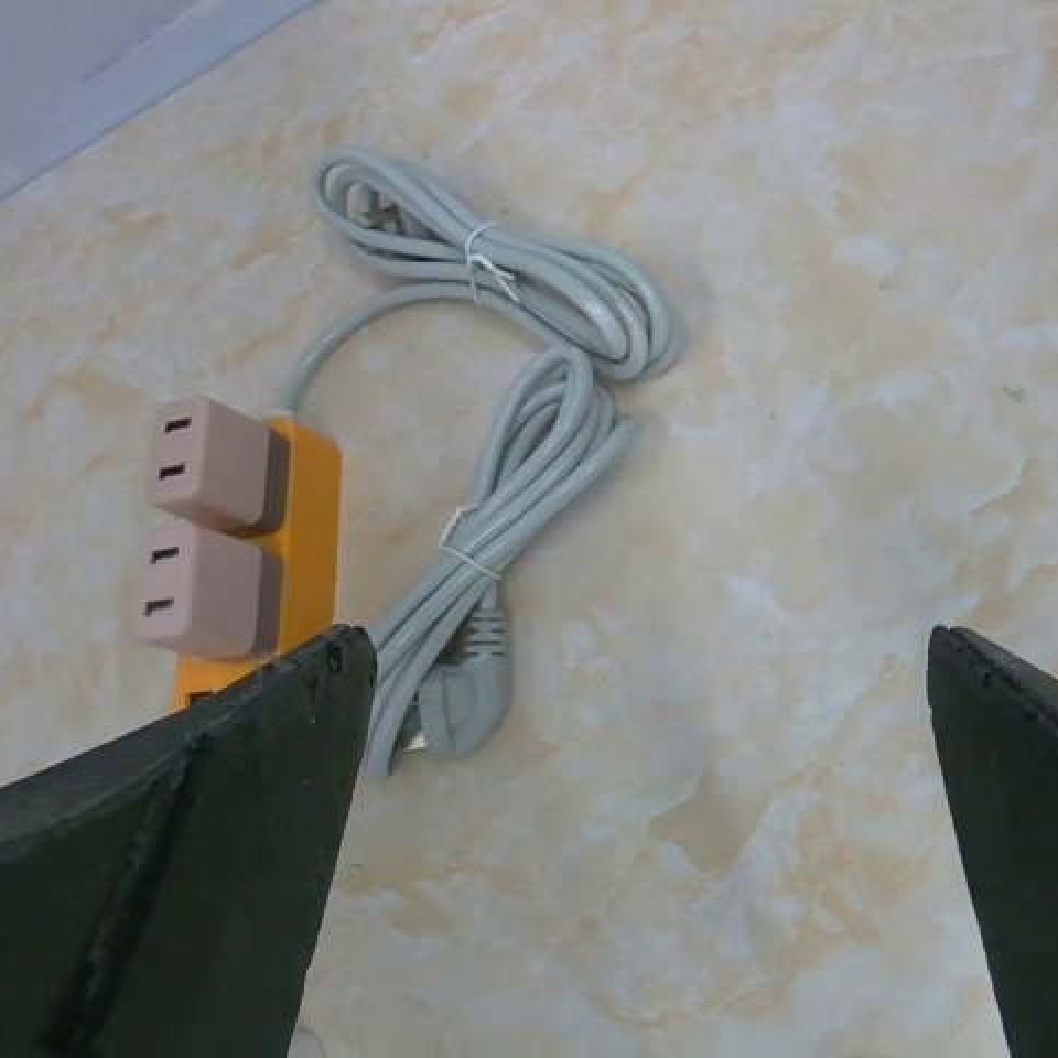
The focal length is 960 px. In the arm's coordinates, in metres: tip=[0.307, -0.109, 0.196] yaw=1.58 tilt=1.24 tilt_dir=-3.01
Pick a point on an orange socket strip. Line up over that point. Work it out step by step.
Orange socket strip: pixel (305, 538)
Spot straight below the gripper: (840, 769)
Error right in the picture ≈ -0.198 m
Error up in the picture ≈ 0.093 m
Picture right, in the arm's axes = (cos(yaw), sin(yaw)) = (cos(1.58), sin(1.58)) = (-0.009, 1.000)
Picture up, in the arm's axes = (-sin(yaw), cos(yaw)) = (-1.000, -0.009)
Move = error right × picture right + error up × picture up = -0.198 × (-0.009, 1.000) + 0.093 × (-1.000, -0.009) = (-0.091, -0.199) m
Target = tip + move = (0.307, -0.109) + (-0.091, -0.199) = (0.216, -0.308) m
Distance to move = √((-0.091)² + (-0.199)²) = 0.219 m
Lined up to begin with (within 0.02 m)? 0.219 ≥ 0.02, so no
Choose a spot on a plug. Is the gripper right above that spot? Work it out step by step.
Plug: pixel (214, 574)
Spot straight below the gripper: (840, 769)
Error right in the picture ≈ -0.197 m
Error up in the picture ≈ 0.065 m
Picture right, in the arm's axes = (cos(yaw), sin(yaw)) = (cos(1.58), sin(1.58)) = (-0.009, 1.000)
Picture up, in the arm's axes = (-sin(yaw), cos(yaw)) = (-1.000, -0.009)
Move = error right × picture right + error up × picture up = -0.197 × (-0.009, 1.000) + 0.065 × (-1.000, -0.009) = (-0.063, -0.198) m
Target = tip + move = (0.307, -0.109) + (-0.063, -0.198) = (0.244, -0.307) m
Distance to move = √((-0.063)² + (-0.198)²) = 0.208 m
Lined up (within 0.02 m)? 0.208 ≥ 0.02, so no
